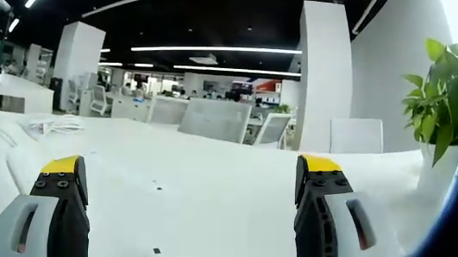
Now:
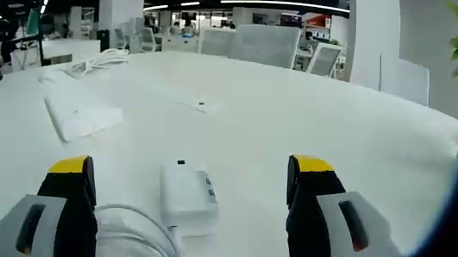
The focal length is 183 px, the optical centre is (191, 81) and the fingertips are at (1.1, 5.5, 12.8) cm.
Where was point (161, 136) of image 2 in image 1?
[128, 222]
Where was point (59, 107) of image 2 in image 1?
[21, 171]
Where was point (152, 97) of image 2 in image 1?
[109, 179]
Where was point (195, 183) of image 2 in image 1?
out of view
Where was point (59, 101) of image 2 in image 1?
[20, 164]
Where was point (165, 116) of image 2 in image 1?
[126, 202]
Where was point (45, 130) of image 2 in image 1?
[8, 193]
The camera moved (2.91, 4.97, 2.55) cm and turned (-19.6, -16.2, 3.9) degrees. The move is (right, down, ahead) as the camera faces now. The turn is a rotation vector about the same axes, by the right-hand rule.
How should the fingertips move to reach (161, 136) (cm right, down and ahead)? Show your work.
Match in image 1: (128, 222)
Lens distortion: too large to triangulate
Depth by eye ~ 23.5 cm
Right of the camera ~ -4.0 cm
Down from the camera ~ 7.5 cm
Offset = (right, down, depth) - fingertips = (-4.0, 7.5, 23.5) - (1.1, 5.5, 12.8) = (-5.1, 2.0, 10.7) cm
Is that point where the fingertips would close? no
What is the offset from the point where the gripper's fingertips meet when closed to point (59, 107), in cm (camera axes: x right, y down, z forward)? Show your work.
Match in image 1: (21, 171)
Lens distortion: too large to triangulate
Depth by eye ~ 23.1 cm
Right of the camera ~ -20.6 cm
Down from the camera ~ 4.1 cm
Offset = (right, down, depth) - fingertips = (-20.6, 4.1, 23.1) - (1.1, 5.5, 12.8) = (-21.7, -1.4, 10.3) cm
Is that point where the fingertips would close? no
